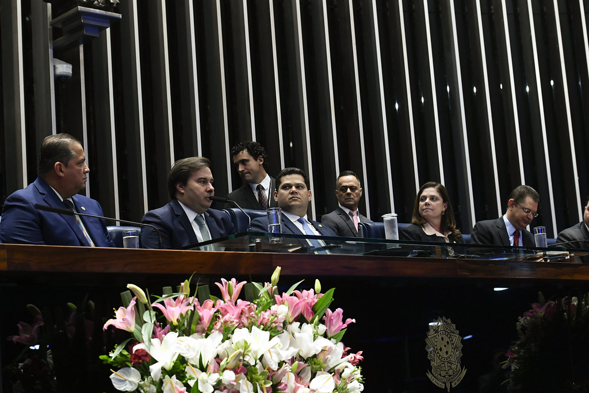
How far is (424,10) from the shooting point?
12.1 m

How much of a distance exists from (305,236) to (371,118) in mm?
7985

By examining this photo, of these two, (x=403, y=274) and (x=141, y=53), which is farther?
(x=141, y=53)

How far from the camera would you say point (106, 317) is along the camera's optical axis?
10.5ft

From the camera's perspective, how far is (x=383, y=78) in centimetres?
1185

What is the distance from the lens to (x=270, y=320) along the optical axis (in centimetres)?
293

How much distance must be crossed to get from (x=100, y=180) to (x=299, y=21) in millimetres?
2515

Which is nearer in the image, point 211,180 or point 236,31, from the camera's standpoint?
point 211,180

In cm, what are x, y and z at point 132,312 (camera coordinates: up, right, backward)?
(-23, -32, -283)

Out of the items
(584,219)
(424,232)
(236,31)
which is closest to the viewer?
(424,232)

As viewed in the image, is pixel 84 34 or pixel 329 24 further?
pixel 329 24

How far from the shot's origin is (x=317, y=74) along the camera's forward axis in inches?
444

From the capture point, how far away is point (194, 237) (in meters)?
5.82

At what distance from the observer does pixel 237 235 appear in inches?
135

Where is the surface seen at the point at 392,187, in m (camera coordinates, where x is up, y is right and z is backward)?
(0.07, 0.80, -11.71)

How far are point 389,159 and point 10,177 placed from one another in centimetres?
382

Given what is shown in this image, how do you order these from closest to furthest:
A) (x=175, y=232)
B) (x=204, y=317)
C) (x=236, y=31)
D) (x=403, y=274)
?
(x=204, y=317) < (x=403, y=274) < (x=175, y=232) < (x=236, y=31)

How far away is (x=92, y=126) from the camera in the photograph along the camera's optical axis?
377 inches

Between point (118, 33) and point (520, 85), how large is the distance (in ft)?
13.5

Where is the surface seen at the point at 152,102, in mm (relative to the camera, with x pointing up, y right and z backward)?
(657, -991, -10039)

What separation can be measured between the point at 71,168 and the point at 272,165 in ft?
17.6

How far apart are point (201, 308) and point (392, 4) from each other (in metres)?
9.31

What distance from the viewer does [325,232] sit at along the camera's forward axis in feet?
24.0
